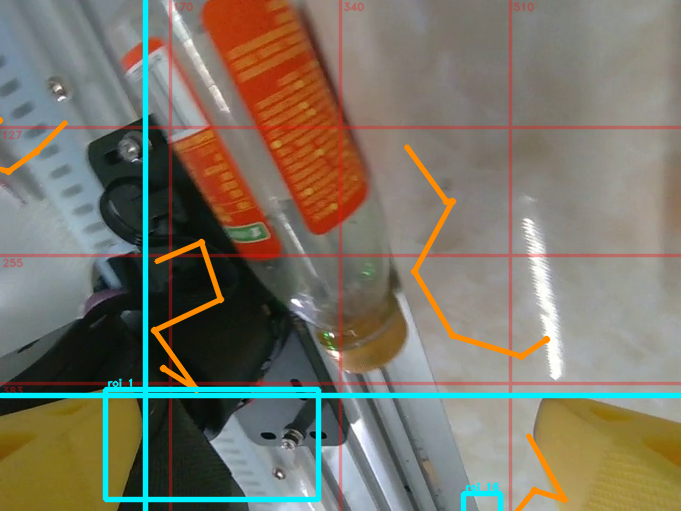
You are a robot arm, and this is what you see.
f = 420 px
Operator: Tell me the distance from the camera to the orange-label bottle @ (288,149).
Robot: Around 13.6 centimeters.
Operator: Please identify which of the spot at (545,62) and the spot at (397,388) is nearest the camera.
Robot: The spot at (545,62).
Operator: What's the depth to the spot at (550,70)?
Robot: Around 13.7 centimeters.
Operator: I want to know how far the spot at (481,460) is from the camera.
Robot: Around 22.7 centimeters.
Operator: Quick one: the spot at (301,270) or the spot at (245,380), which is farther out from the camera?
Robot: The spot at (245,380).
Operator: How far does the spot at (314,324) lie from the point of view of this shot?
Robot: Around 17.5 centimeters.
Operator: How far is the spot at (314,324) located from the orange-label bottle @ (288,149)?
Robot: Around 7.4 centimeters.
